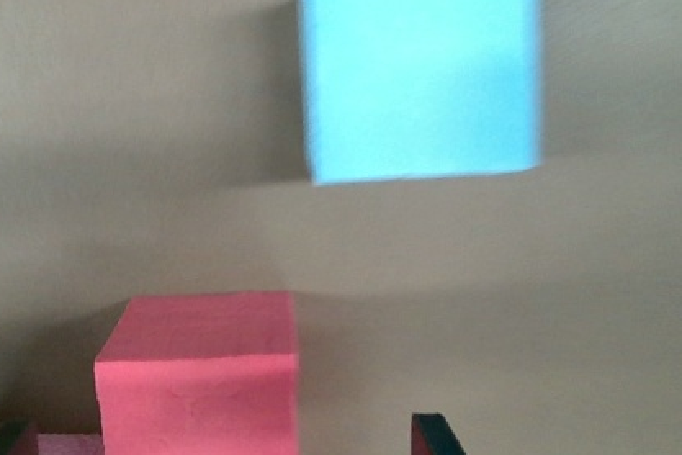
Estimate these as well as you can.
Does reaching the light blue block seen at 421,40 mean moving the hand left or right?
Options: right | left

right

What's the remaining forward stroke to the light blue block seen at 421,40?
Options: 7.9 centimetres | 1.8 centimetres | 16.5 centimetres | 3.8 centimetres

1.8 centimetres

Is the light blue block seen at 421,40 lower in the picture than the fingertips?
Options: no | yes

no

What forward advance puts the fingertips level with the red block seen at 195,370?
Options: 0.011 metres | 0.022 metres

0.022 metres

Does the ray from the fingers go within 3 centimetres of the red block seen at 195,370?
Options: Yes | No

Yes

